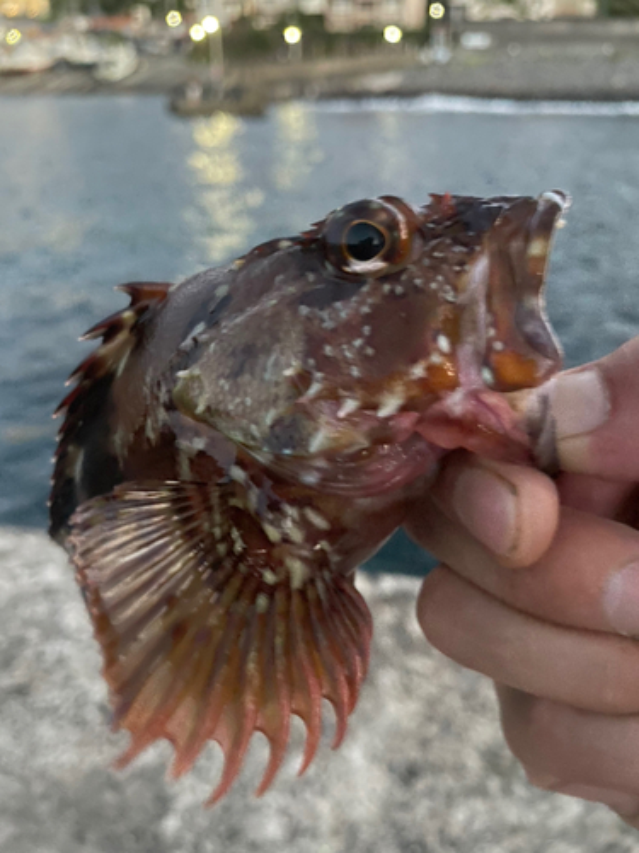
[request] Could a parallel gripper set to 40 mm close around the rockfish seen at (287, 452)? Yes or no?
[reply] No.
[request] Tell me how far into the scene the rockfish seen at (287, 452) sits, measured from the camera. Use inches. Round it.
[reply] Approx. 6 in.
